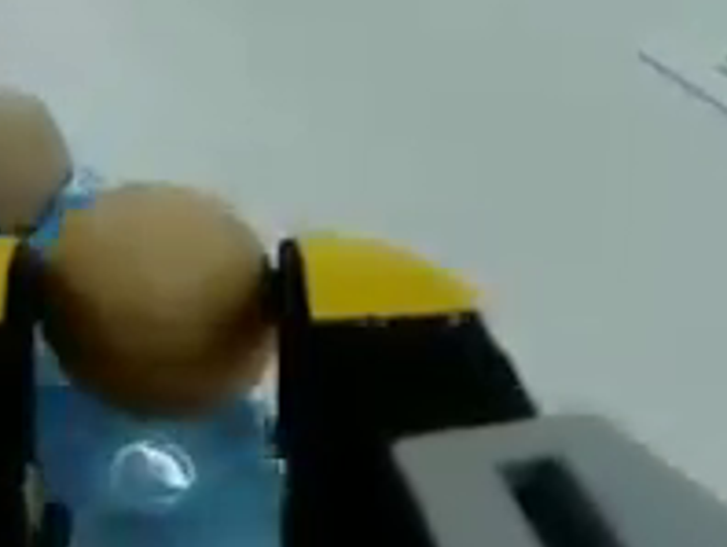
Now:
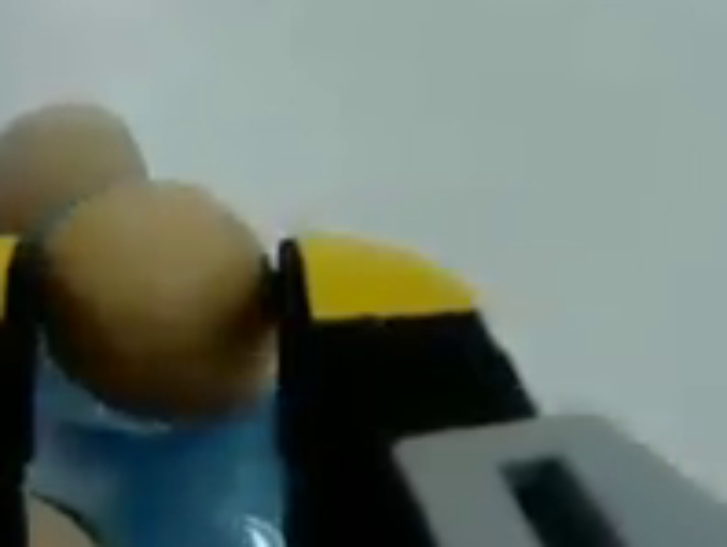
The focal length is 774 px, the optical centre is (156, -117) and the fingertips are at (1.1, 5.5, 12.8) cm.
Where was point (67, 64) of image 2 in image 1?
[11, 67]
